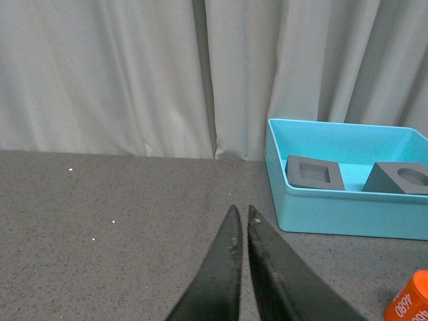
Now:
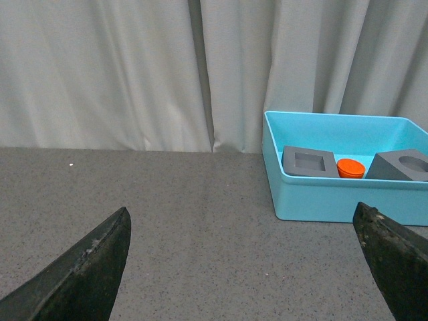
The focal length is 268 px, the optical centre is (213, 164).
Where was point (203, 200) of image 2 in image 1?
[204, 209]
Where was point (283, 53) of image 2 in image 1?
[288, 60]
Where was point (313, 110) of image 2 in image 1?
[318, 118]
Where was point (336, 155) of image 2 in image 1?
[341, 166]
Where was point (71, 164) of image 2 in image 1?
[70, 169]
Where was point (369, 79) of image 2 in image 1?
[375, 88]
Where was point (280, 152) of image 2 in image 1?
[284, 162]
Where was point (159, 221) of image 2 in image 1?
[159, 230]
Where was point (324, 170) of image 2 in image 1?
[329, 181]
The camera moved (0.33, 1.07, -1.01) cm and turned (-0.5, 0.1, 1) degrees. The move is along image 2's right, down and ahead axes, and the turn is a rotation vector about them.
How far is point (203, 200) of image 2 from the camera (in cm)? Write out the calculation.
Same point in image 1: (204, 209)
Lens distortion: small
With the camera's turn undone = (204, 209) rotated by (0.5, -0.1, -1) degrees = (204, 207)
Disparity in y = 207 - 200 = 7 px, too small to triangulate
Depth ≈ 49.8 cm
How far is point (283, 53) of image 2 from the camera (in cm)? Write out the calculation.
Same point in image 1: (288, 60)
Lens distortion: small
With the camera's turn undone = (288, 60) rotated by (0.5, -0.1, -1) degrees = (286, 56)
Disparity in x = 286 - 283 = 3 px, too small to triangulate
Depth ≈ 50.5 cm
